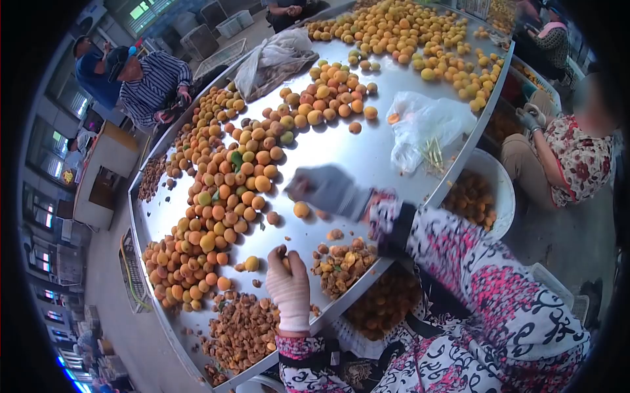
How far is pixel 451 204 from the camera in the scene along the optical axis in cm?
59.0

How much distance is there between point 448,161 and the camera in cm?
44.3

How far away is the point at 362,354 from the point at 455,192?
2.070 feet

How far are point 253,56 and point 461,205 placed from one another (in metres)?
1.00

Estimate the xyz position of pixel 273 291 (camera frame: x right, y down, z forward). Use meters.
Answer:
(-0.086, 0.157, 0.317)

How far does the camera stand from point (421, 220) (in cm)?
25.9

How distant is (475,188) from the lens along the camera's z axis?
1.848ft

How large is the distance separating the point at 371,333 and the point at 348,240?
0.51m

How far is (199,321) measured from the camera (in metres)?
0.47

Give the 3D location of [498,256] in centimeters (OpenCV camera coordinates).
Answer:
(22.5, 7.1, 17.8)

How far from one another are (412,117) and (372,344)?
80.6cm

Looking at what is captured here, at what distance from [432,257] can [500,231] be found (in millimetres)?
430

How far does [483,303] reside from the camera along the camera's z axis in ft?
0.52

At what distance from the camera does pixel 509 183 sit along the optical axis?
42.8cm

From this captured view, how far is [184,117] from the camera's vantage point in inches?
29.28

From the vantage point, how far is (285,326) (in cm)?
29.3

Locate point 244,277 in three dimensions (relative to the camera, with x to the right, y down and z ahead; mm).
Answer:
(-212, 205, 481)

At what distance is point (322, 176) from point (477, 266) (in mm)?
251
